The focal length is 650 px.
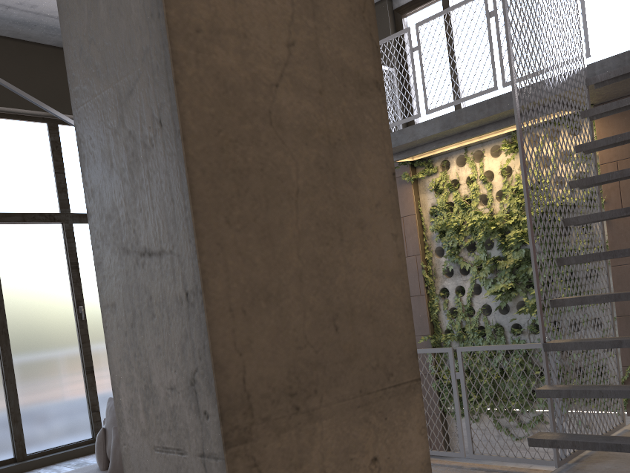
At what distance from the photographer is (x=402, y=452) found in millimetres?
1274

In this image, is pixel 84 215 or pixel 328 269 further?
pixel 84 215

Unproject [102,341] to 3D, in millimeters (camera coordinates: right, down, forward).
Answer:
(-2805, 1388, 8530)

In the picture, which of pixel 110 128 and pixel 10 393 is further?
pixel 10 393

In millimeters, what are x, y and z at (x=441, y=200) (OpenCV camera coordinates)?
(1537, -421, 7975)

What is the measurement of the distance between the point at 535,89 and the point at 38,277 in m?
6.16

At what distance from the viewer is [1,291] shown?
772 cm

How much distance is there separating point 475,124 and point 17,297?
18.5 ft

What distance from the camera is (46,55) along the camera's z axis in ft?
28.0

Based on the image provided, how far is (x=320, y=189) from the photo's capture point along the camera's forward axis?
4.02 feet

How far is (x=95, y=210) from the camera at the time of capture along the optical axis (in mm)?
1232

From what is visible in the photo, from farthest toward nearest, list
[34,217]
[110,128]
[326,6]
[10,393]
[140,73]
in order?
[34,217] > [10,393] > [326,6] > [110,128] > [140,73]

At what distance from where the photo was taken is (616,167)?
252 inches

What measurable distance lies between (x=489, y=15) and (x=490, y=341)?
3.48m

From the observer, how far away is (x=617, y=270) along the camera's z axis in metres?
6.35

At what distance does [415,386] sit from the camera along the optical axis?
4.39 ft

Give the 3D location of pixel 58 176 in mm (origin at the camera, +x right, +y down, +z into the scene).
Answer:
(-3254, -741, 8526)

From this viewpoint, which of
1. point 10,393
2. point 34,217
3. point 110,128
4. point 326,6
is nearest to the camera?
point 110,128

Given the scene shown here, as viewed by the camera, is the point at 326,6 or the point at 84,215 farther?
the point at 84,215

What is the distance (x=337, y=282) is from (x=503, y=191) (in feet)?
21.6

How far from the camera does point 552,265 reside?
15.7 ft

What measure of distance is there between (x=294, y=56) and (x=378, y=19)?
304 inches

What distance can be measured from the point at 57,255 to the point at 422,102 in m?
4.94
